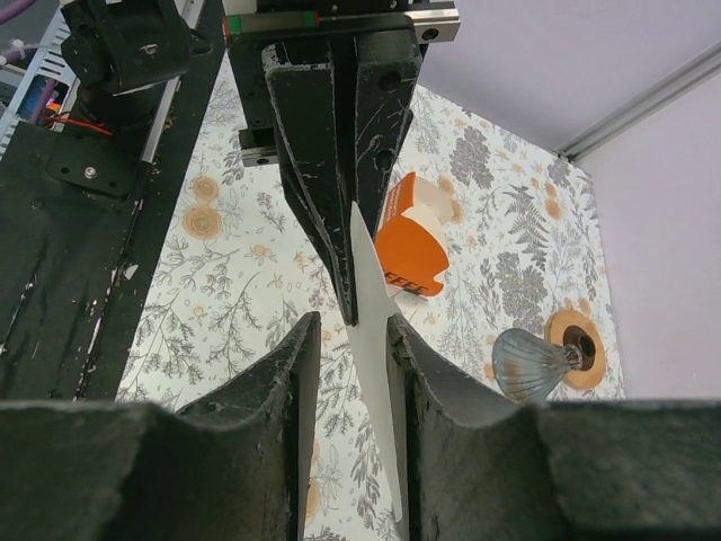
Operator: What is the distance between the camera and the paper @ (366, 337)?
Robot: The depth is 206mm.
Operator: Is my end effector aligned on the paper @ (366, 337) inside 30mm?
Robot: no
